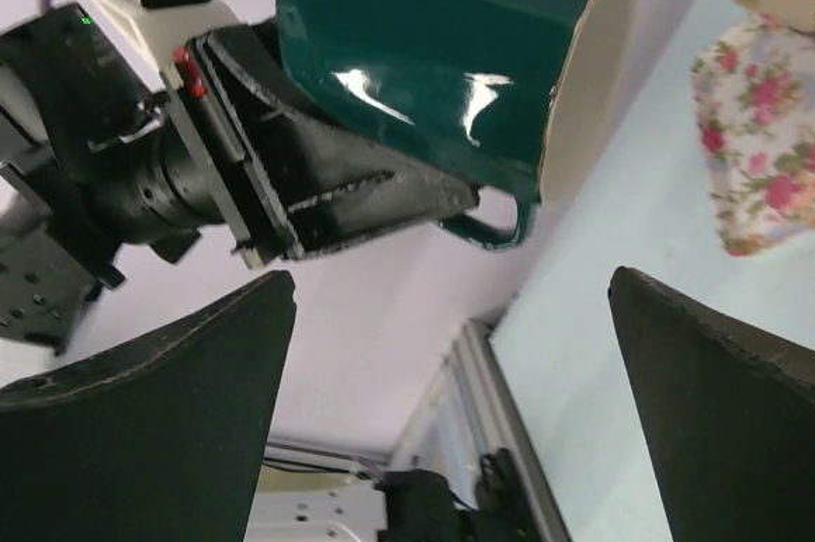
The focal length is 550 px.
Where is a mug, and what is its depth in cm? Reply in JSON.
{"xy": [436, 61], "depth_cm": 15.7}
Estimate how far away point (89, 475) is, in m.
0.067
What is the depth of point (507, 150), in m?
0.157
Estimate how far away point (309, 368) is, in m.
0.758
